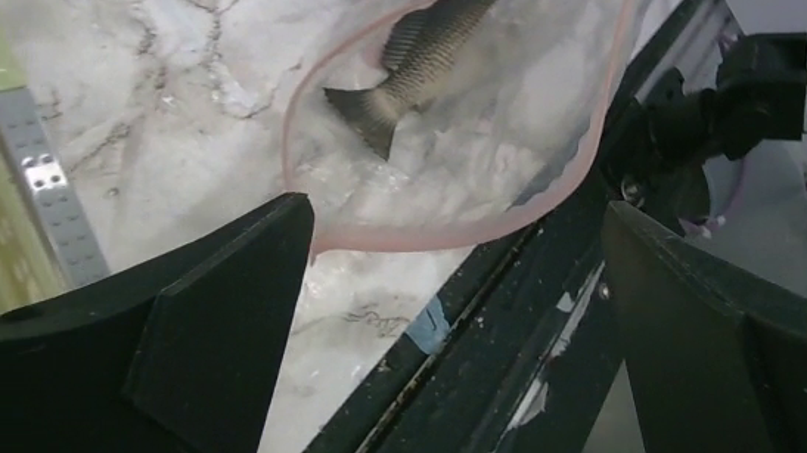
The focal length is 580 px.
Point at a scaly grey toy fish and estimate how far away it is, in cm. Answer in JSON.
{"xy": [421, 55], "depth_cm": 39.7}
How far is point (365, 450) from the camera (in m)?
0.300
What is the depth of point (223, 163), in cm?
29.0
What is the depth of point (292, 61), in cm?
33.2
